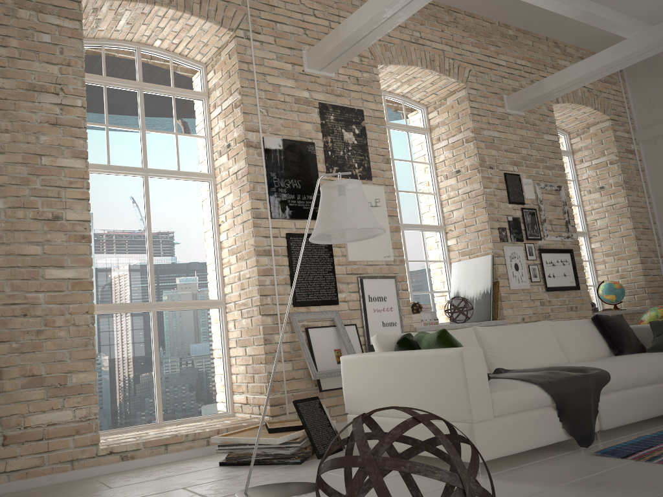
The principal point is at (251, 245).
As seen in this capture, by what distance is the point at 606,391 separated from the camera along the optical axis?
3697mm

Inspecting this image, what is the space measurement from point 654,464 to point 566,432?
49 cm

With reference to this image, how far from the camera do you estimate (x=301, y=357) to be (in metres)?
5.11

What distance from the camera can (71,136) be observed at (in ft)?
14.6

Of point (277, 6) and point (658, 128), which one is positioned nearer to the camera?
point (277, 6)

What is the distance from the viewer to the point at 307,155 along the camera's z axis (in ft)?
18.3

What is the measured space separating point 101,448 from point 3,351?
3.20 ft

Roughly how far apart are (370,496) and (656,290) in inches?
300

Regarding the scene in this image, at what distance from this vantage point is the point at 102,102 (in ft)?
17.7

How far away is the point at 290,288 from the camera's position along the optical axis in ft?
17.0

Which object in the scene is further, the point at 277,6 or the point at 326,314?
the point at 277,6

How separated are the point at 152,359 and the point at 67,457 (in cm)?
130

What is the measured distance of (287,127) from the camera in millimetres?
5558

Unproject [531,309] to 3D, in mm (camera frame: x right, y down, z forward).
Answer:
(3318, 760, 6841)

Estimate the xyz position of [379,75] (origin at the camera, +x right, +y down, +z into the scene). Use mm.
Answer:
(1491, -1986, 6733)

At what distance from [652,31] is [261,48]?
4.05 meters

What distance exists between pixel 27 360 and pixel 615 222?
8.43 m

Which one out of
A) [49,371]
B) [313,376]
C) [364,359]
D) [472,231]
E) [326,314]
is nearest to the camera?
[364,359]

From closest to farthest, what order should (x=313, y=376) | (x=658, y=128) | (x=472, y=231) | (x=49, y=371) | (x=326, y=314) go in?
(x=49, y=371), (x=313, y=376), (x=326, y=314), (x=472, y=231), (x=658, y=128)

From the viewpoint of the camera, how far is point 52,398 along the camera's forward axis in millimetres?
4028

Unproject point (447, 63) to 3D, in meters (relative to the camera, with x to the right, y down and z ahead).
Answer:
(2.36, -2.20, 6.97)

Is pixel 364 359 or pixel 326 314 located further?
pixel 326 314

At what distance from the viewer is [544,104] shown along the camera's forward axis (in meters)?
7.87
